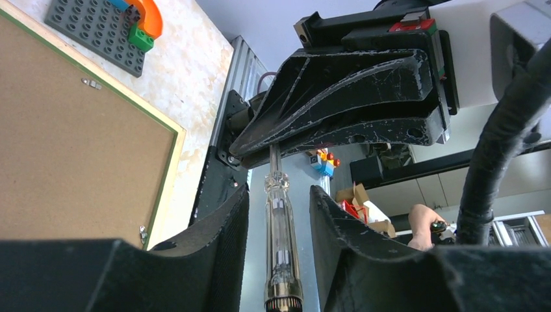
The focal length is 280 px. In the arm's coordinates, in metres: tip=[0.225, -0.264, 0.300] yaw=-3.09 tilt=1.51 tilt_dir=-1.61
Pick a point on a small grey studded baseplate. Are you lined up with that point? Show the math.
Small grey studded baseplate: at (88, 19)
Where the gripper would land if it went straight down: (280, 192)
Offset right in the image ≈ -0.086 m
Offset up in the image ≈ 0.309 m
Image right, in the arm's axes = (cos(yaw), sin(yaw)) = (cos(-3.09), sin(-3.09)) = (-0.999, -0.052)
Image up, in the arm's axes = (-sin(yaw), cos(yaw)) = (0.052, -0.999)
Move = offset right × image right + offset up × image up = -0.086 × (-0.999, -0.052) + 0.309 × (0.052, -0.999) = (0.102, -0.304) m
New position = tip + move = (0.225, -0.264) + (0.102, -0.304) = (0.327, -0.568) m
Length of the move = √(0.102² + (-0.304)²) = 0.321 m
Lined up (within 0.02 m)? 0.321 ≥ 0.02, so no
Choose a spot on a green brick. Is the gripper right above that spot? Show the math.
Green brick: at (138, 38)
Where the gripper would land if it went straight down: (280, 192)
Offset right in the image ≈ -0.024 m
Offset up in the image ≈ 0.330 m
Image right, in the arm's axes = (cos(yaw), sin(yaw)) = (cos(-3.09), sin(-3.09)) = (-0.999, -0.052)
Image up, in the arm's axes = (-sin(yaw), cos(yaw)) = (0.052, -0.999)
Move = offset right × image right + offset up × image up = -0.024 × (-0.999, -0.052) + 0.330 × (0.052, -0.999) = (0.041, -0.328) m
New position = tip + move = (0.225, -0.264) + (0.041, -0.328) = (0.266, -0.592) m
Length of the move = √(0.041² + (-0.328)²) = 0.331 m
Lined up (within 0.02 m)? 0.331 ≥ 0.02, so no
